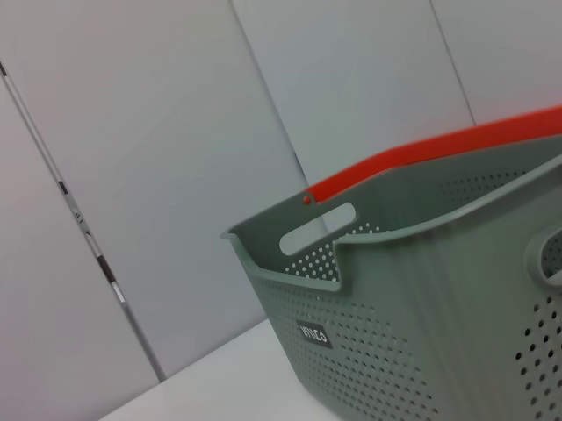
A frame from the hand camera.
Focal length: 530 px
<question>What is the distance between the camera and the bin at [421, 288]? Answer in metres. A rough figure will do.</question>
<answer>0.30 m</answer>
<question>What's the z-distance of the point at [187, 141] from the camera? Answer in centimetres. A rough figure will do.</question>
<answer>84 cm</answer>
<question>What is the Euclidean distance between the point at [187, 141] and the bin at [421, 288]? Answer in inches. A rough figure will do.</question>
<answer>24 in</answer>
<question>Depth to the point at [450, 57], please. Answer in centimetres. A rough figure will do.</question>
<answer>57 cm</answer>
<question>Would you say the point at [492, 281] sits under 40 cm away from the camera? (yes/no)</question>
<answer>Yes</answer>
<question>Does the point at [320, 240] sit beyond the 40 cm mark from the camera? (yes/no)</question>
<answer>Yes</answer>
